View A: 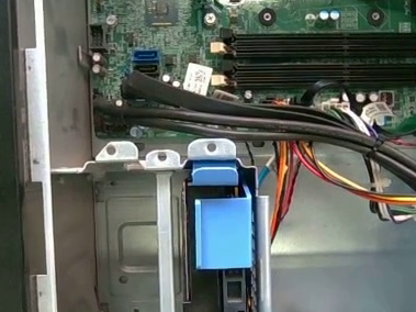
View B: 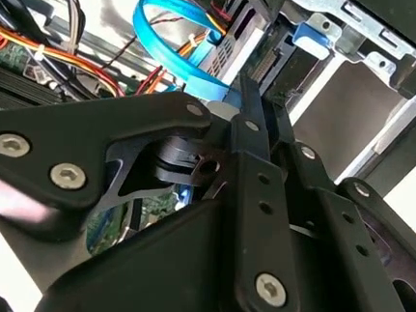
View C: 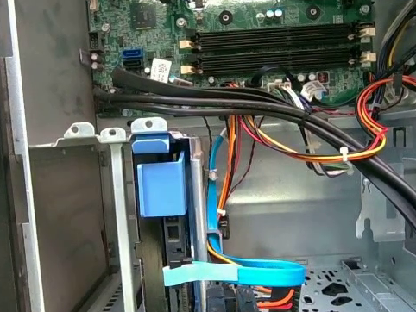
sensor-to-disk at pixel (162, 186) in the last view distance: 16 cm
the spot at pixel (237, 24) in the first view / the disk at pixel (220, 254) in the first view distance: 19 cm
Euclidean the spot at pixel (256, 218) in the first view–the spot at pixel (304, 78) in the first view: 15 cm
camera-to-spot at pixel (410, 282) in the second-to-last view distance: 10 cm
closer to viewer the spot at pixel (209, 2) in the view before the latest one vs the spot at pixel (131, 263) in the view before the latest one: the spot at pixel (131, 263) in the view before the latest one
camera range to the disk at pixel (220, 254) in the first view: 16 cm
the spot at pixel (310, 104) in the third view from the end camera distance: 29 cm
